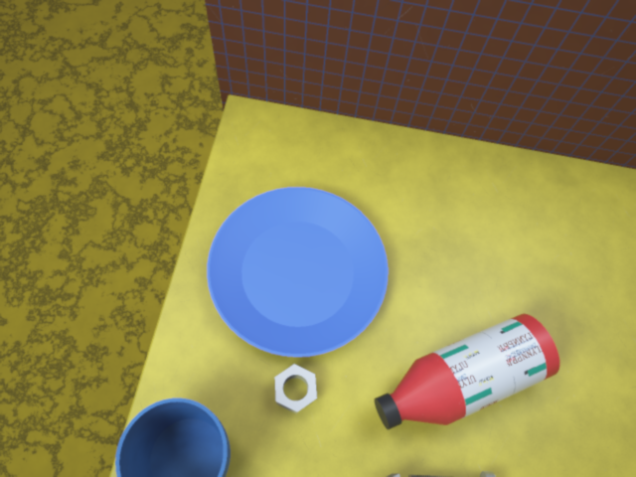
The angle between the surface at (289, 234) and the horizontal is 0°.
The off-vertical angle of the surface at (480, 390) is 59°.
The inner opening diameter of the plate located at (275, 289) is 18 centimetres.
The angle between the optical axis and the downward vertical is 24°.
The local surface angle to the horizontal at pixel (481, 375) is 10°.
